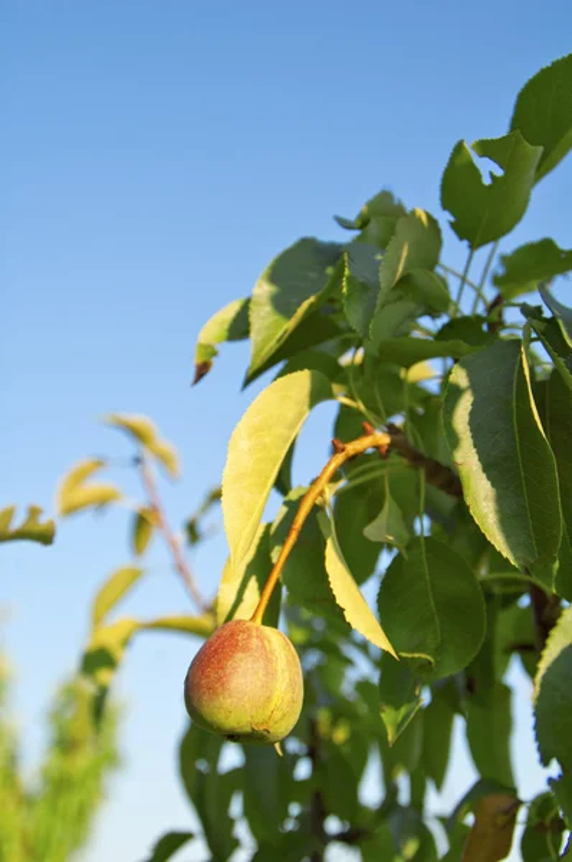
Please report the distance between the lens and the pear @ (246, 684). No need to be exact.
Around 16 in.
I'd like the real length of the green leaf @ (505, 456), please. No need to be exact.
Around 3 in.
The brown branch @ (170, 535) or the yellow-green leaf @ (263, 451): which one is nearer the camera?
The yellow-green leaf.
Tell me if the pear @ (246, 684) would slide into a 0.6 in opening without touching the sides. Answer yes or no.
No.
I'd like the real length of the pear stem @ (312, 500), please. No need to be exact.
Around 3 in.
